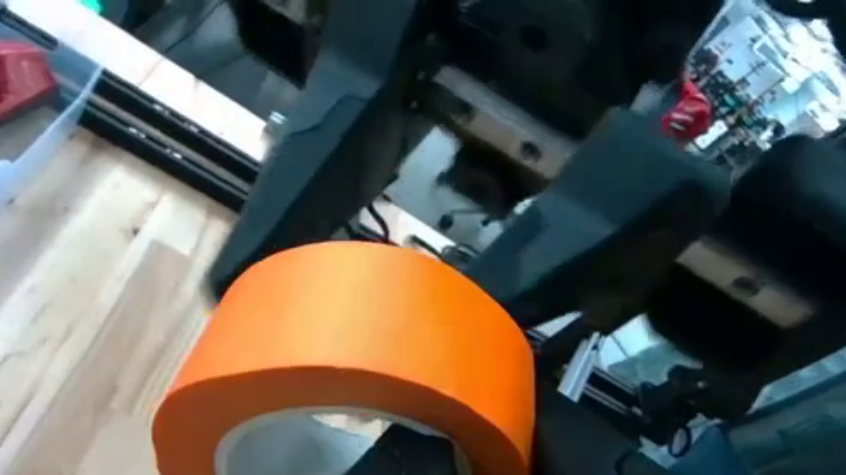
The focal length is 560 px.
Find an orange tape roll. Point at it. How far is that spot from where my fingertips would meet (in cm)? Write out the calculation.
Where the fingertips would meet: at (483, 411), depth ~ 11.0 cm
Orange tape roll: at (355, 333), depth ~ 7.4 cm
Ahead = object depth - fingertip depth = 7.4 - 11.0 = -3.6 cm
Right of the fingertips ~ -2.0 cm
Down from the fingertips ~ -1.7 cm
Distance = sqrt(ahead**2 + right**2 + down**2) = sqrt((-3.6)**2 + (-2.0)**2 + (-1.7)**2) = 4.5 cm
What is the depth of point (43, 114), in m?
0.461
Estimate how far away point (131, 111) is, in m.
0.549
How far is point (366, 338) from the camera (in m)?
0.074
